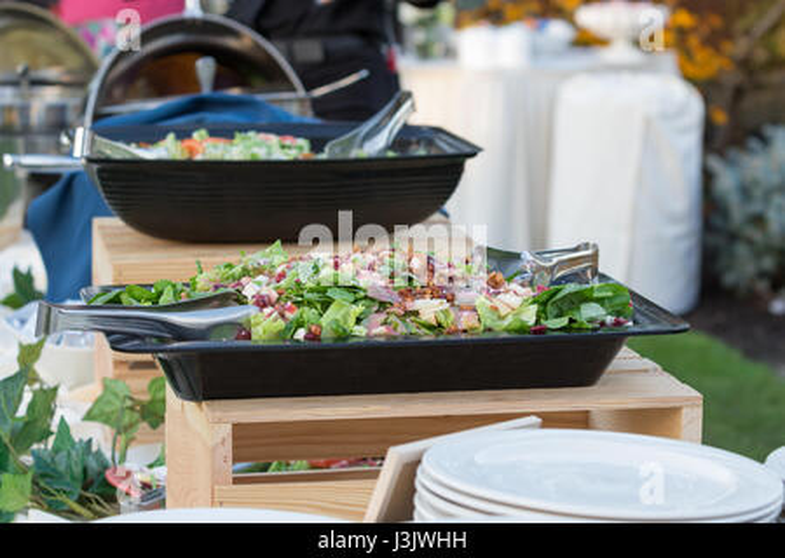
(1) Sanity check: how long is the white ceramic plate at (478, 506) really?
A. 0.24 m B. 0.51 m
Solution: A
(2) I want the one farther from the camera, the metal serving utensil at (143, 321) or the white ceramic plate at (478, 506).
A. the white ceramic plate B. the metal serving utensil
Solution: B
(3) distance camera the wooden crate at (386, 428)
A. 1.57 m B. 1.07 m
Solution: A
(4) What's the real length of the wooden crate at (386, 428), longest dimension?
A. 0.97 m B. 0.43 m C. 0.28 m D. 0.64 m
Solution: B
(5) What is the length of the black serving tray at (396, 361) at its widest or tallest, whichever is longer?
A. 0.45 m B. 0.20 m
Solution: A
